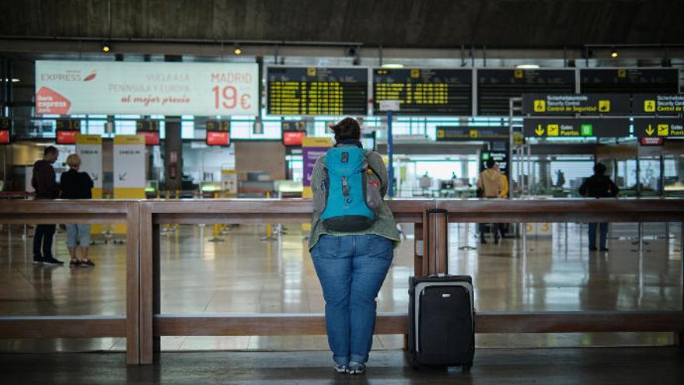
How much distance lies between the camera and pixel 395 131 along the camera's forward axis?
29266 millimetres

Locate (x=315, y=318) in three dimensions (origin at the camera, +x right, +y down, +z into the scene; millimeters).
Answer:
(-164, 770, 4547)

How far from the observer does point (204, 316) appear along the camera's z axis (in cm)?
457

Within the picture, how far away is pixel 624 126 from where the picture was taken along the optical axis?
38.5ft

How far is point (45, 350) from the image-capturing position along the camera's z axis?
476 cm

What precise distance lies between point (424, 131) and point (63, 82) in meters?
18.9

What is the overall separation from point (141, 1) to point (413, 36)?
4.43 meters

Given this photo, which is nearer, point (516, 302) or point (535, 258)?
point (516, 302)

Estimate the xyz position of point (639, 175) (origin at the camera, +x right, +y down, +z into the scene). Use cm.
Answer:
(646, -37, 1614)

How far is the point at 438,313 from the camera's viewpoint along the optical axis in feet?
13.5

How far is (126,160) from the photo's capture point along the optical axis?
14734mm

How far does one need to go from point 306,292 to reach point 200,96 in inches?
198

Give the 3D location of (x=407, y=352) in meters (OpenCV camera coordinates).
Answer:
(0.41, 1.01, 4.67)

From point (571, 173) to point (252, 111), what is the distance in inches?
424

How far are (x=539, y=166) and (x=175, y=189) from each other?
1069 centimetres

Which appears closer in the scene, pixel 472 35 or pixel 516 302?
pixel 516 302

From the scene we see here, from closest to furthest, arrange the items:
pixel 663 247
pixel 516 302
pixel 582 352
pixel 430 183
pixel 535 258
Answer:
pixel 582 352, pixel 516 302, pixel 535 258, pixel 663 247, pixel 430 183

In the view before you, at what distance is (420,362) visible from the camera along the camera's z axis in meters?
4.12

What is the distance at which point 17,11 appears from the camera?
11758 millimetres

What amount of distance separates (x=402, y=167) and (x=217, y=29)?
1308cm

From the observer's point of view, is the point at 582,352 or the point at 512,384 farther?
the point at 582,352

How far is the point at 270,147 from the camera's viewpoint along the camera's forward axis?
27.7m

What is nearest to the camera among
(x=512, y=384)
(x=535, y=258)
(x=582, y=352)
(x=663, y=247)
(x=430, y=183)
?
(x=512, y=384)
